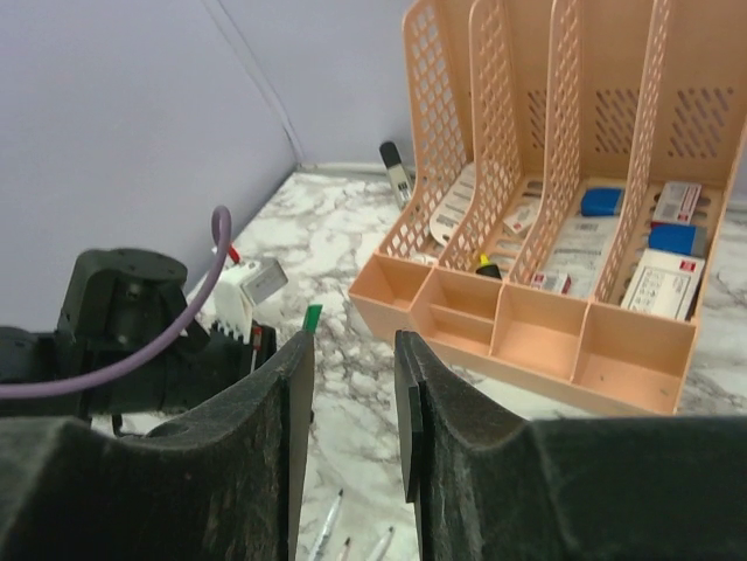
Q: tool tip to the peach organizer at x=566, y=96, distance please
(A) 44.6 centimetres
(B) 80.3 centimetres
A: A
Q: How far left/right must the TCP travel to sit in line with the white-grey pen at x=333, y=513?
(A) left: 3.5 centimetres
(B) right: 3.5 centimetres
A: A
Q: Determine if the end effector, advanced 7.8 centimetres along its pointing direction, would still be short of the white-grey pen at x=333, y=513.
(A) Yes
(B) No
A: B
